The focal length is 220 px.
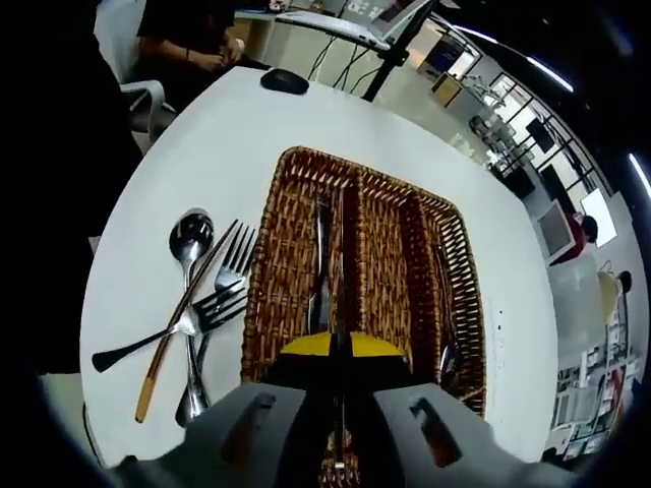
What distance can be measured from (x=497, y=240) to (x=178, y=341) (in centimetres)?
58.6

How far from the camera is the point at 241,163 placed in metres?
0.23

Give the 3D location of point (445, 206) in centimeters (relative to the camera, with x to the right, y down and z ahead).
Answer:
(15.3, -4.3, 27.9)

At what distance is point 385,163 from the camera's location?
1.123 feet

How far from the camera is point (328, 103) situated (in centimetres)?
37.6

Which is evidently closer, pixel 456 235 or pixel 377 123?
pixel 456 235

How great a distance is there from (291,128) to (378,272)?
246mm

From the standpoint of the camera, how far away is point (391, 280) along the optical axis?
0.765 ft

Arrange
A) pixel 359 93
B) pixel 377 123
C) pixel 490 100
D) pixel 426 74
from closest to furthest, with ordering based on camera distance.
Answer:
pixel 377 123 → pixel 359 93 → pixel 490 100 → pixel 426 74

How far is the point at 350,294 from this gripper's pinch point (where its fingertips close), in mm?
57

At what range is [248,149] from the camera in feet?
0.81

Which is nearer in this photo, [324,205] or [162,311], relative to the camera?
[162,311]

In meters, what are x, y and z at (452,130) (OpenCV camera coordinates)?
(2.098, -1.957, 3.199)

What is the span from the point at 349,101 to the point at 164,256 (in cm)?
45.6

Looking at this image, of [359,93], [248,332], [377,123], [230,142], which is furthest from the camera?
[359,93]

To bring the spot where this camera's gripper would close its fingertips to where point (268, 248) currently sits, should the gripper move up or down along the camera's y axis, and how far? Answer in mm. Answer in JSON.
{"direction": "up", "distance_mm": 44}

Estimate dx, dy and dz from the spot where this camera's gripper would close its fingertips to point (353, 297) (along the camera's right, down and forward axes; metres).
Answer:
(0.002, -0.004, 0.049)

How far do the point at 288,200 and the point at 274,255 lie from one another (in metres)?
0.07

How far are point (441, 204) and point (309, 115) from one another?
0.26m

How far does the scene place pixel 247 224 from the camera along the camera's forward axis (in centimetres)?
20.4

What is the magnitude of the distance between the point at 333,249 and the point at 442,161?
39.2 centimetres

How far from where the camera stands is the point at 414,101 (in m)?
3.09

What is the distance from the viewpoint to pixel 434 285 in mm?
199

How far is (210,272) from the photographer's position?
0.544 feet

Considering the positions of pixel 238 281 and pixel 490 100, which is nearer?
pixel 238 281

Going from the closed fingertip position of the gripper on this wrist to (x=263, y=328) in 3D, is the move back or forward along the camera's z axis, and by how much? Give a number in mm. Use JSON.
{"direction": "forward", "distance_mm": 34}

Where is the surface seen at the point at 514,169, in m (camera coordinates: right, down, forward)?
(3.653, -1.403, 3.171)
